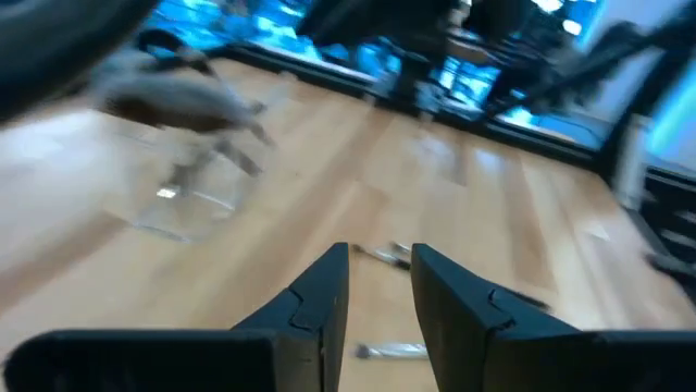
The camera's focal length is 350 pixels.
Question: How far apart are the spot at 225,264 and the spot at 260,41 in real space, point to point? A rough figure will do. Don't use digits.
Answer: Sixty-five centimetres.

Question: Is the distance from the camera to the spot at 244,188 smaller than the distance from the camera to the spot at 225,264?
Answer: No.

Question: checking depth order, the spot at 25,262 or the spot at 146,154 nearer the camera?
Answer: The spot at 25,262.

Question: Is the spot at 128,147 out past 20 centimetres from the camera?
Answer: Yes.

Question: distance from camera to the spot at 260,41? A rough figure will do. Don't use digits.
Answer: Seventy-eight centimetres.

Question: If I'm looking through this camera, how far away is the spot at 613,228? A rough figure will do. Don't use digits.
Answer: Forty-five centimetres.

